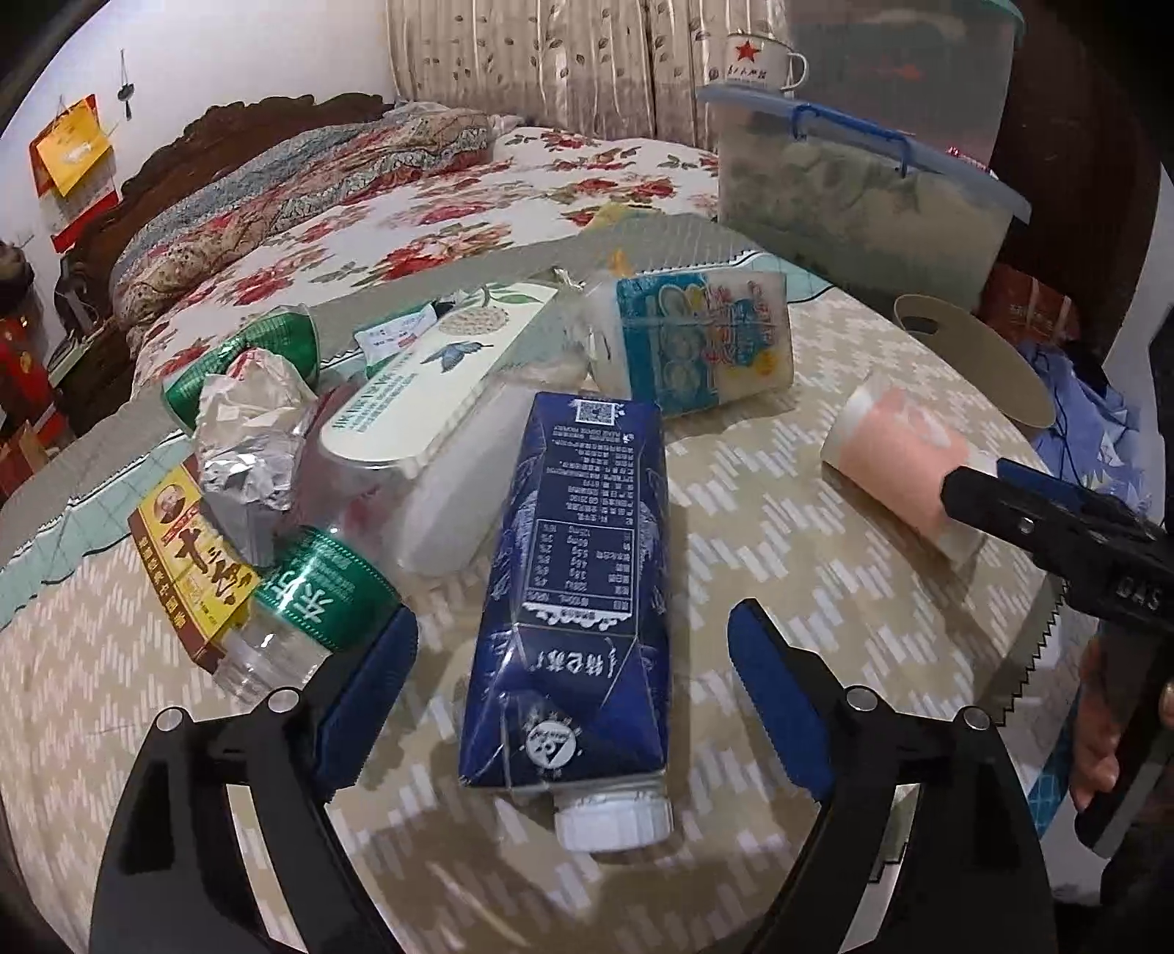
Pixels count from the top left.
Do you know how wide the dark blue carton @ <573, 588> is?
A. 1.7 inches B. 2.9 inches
A.
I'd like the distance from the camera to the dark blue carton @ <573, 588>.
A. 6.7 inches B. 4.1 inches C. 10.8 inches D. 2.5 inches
B.
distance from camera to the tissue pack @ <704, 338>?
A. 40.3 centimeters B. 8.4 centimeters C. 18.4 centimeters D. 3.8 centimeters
C.
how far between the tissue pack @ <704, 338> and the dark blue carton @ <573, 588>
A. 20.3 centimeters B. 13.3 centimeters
B.
